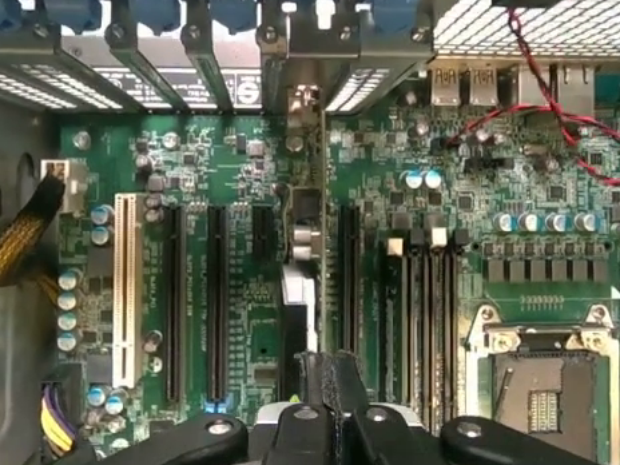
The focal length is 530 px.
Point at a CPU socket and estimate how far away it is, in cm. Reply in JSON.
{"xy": [544, 381], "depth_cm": 25.1}
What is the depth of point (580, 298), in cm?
25.5
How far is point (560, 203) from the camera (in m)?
0.257
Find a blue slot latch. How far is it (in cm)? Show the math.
Pixel: (223, 0)
Edge pixels: (210, 5), (255, 2)
Span in the image = sqrt((255 - 210)^2 + (5 - 2)^2) = 45 px
Real span: about 1.1 cm
Distance from the camera = focal length * real span / span in the image = 530 * 1.1 / 45 = 13.0 cm
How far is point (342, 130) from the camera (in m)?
0.254
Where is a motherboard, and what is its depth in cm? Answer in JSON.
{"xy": [529, 179], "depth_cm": 25.7}
